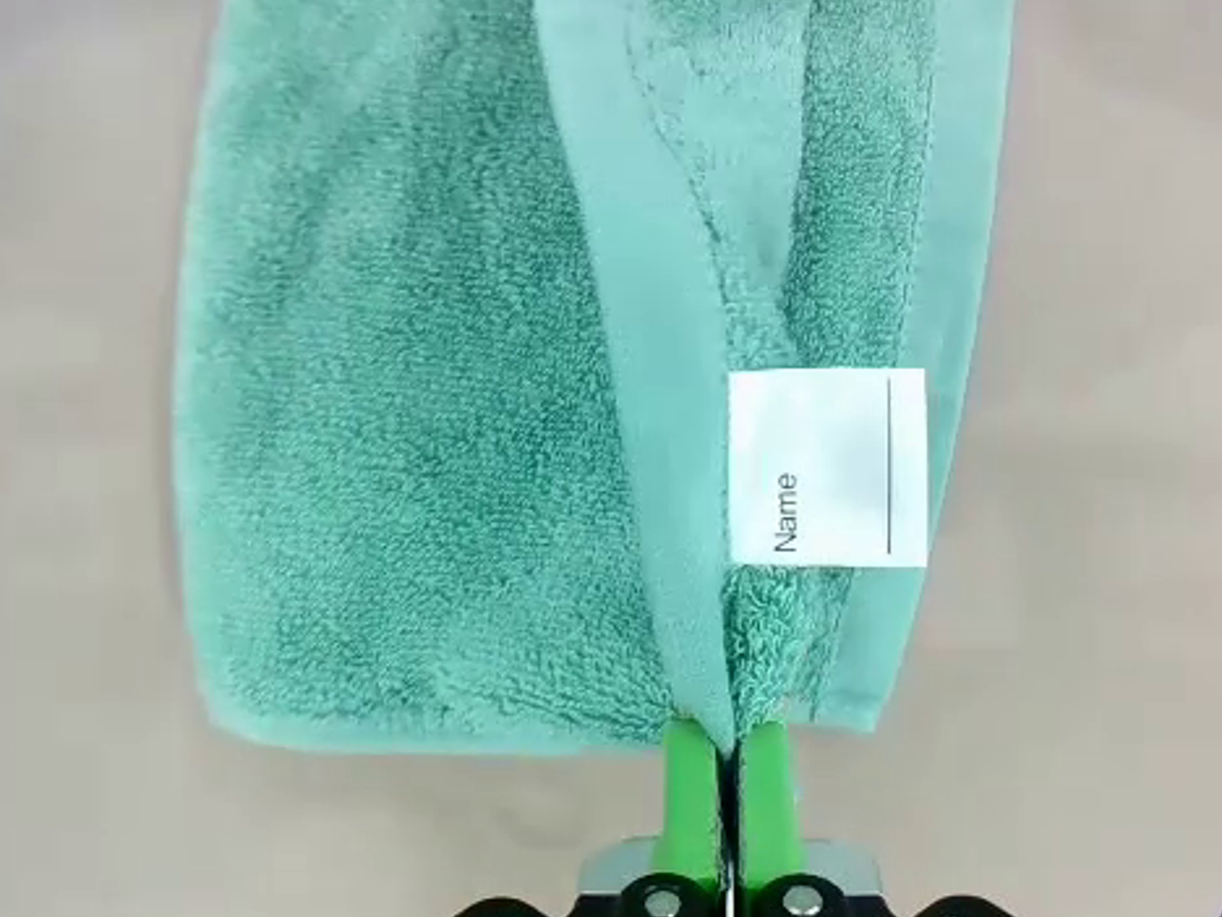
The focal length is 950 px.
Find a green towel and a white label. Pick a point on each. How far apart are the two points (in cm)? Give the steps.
Green towel: at (426, 380), depth ≈ 17.8 cm
White label: at (829, 468), depth ≈ 14.0 cm
Gap across the image ≈ 7.5 cm
Depth gap = 17.8 - 14.0 = 3.8 cm
Distance = √(gap across the image² + depth gap²) = √(7.5² + 3.8²) = 8.4 cm
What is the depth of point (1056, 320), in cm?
20.3
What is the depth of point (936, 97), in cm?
18.1
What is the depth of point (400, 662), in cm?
19.4
